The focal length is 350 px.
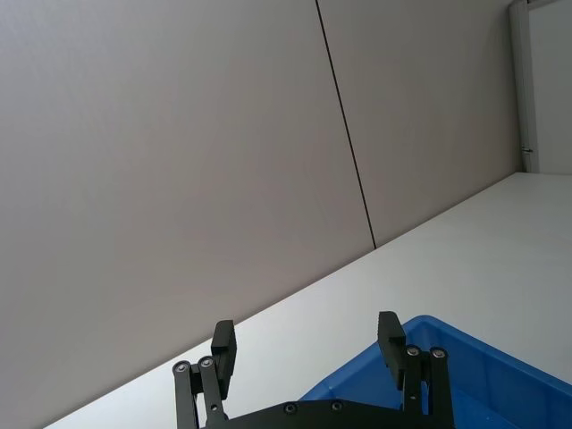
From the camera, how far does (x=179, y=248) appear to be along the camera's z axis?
0.48m

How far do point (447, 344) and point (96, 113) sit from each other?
1.501ft

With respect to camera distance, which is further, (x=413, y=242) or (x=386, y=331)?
(x=413, y=242)

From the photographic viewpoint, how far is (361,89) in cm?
58.2

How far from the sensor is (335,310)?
503 millimetres

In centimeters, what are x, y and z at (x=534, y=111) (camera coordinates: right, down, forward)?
(48.4, -19.3, 68.5)

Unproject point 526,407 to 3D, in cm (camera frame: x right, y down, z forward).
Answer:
(18.2, 15.1, 26.6)

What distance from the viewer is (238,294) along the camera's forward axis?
0.53 meters

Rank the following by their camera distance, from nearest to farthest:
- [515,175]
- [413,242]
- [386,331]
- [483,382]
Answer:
[386,331], [483,382], [413,242], [515,175]

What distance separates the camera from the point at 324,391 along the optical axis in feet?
0.94

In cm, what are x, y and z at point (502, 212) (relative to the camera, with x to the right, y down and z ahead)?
(39.7, 0.5, 64.4)

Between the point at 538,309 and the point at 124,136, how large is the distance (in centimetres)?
53.7

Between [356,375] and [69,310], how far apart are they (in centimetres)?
35.2

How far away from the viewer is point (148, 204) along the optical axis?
45.9 centimetres

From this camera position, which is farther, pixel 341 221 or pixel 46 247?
pixel 341 221

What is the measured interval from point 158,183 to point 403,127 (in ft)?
1.41

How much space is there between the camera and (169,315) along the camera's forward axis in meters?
0.49

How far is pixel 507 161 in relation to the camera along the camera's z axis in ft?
2.52

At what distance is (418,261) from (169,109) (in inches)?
17.24

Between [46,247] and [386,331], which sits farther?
[46,247]

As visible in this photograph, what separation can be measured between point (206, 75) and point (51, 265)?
1.009 feet

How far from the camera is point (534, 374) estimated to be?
252 mm

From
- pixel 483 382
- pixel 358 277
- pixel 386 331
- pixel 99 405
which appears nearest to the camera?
pixel 386 331
